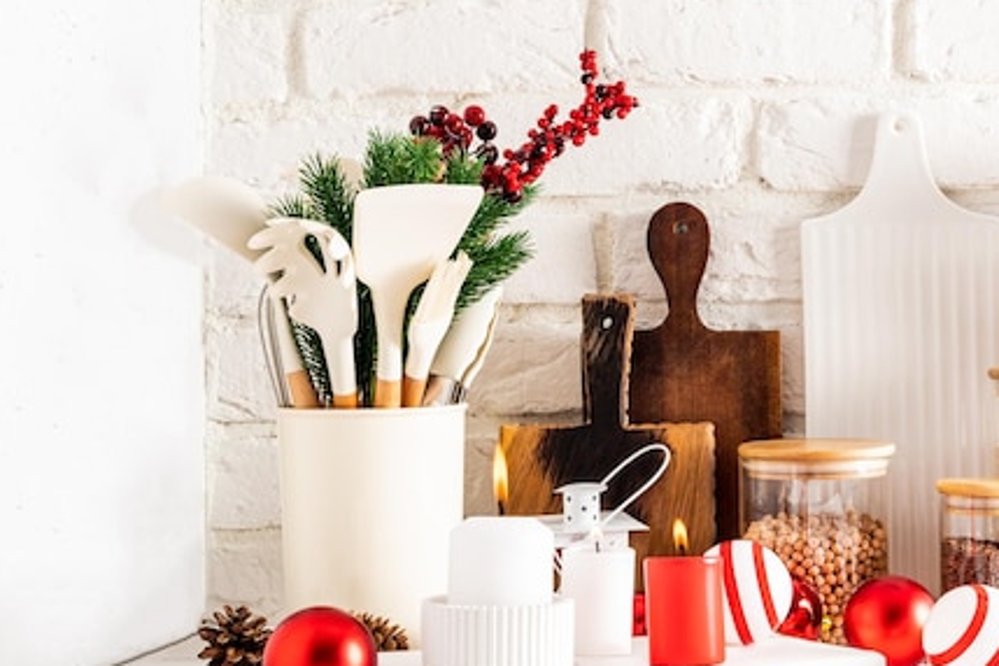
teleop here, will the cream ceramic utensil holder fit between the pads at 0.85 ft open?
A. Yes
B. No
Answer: A
